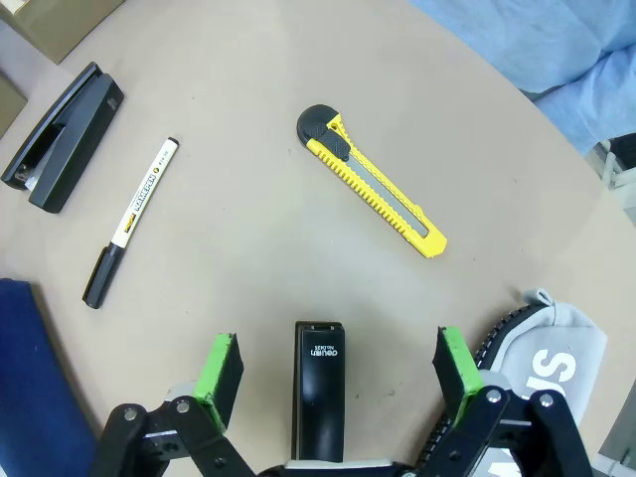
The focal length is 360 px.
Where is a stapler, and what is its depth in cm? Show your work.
Pixel: (319, 383)
Edge pixels: (293, 391), (344, 392)
Apparent size = √((344 − 293)² + (392 − 391)²) = 51 px
Actual size ≈ 3.1 cm
Distance = focal length × actual size / apparent size = 360 × 3.1 / 51 = 21.9 cm
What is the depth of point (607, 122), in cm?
26.6
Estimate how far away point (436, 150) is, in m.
0.274
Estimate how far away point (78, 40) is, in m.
0.241
